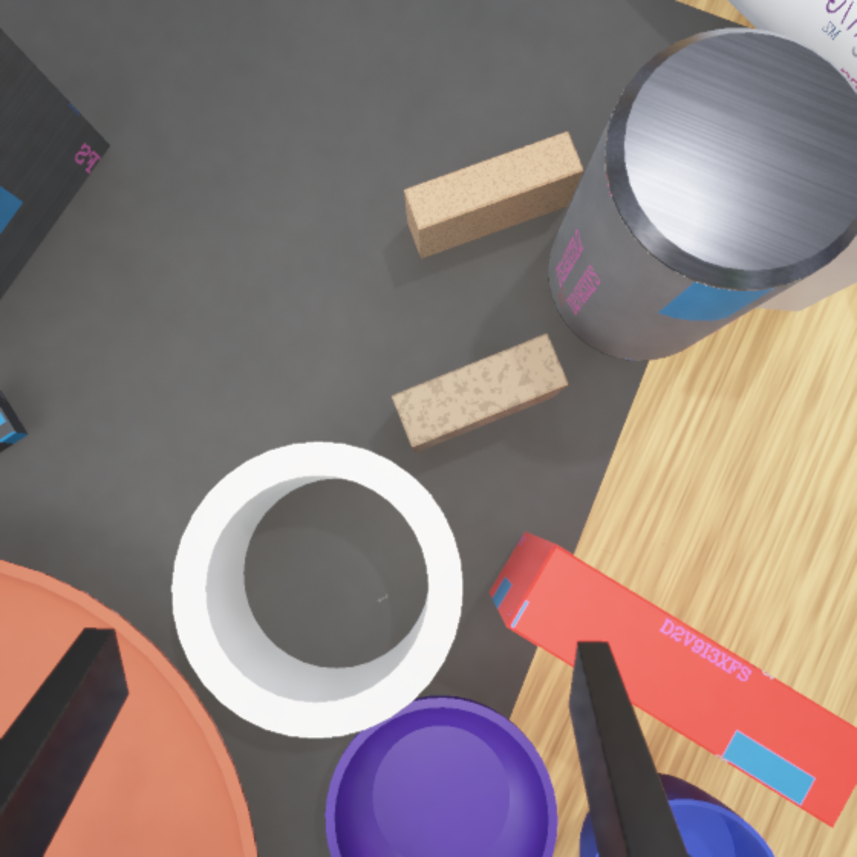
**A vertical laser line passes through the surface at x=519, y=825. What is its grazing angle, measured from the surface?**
52 deg

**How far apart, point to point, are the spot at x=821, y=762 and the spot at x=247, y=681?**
17.8 cm

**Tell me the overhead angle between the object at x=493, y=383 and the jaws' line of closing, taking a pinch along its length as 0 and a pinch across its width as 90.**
23 deg

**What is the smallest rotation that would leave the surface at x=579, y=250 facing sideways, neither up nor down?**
0 deg

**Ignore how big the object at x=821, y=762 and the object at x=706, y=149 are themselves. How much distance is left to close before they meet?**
7.9 cm

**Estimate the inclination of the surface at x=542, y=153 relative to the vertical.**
90 deg

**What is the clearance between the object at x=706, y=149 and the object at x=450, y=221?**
0.4 cm

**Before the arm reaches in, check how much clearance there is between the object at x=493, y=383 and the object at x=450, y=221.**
5.4 cm

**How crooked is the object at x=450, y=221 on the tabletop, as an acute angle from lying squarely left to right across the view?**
20 deg

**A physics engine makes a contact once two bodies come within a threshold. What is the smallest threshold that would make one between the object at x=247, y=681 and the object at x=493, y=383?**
0.9 cm

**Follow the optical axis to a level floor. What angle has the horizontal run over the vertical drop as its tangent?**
5 deg

